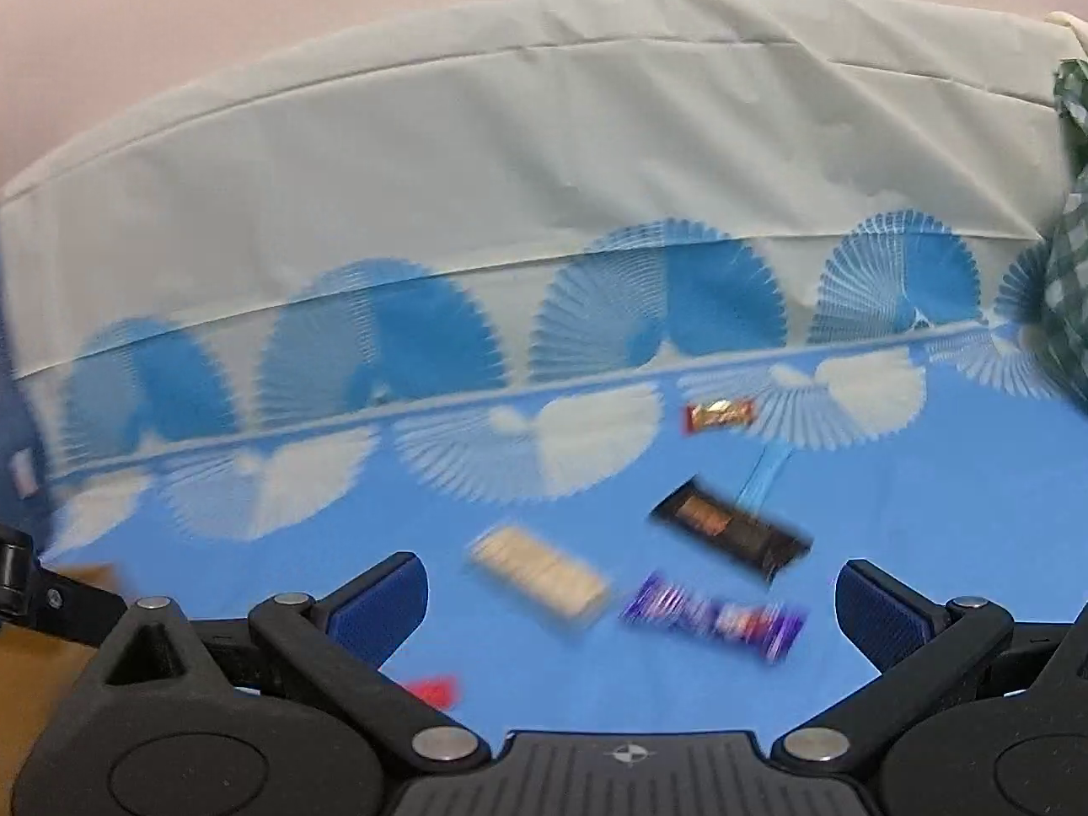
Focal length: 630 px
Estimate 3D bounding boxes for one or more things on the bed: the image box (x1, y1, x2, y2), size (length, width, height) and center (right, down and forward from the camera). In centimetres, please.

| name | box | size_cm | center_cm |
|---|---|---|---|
| purple candy bar | [621, 573, 805, 663] | [11.6, 3.1, 2.1] | [10.7, 14.0, 38.6] |

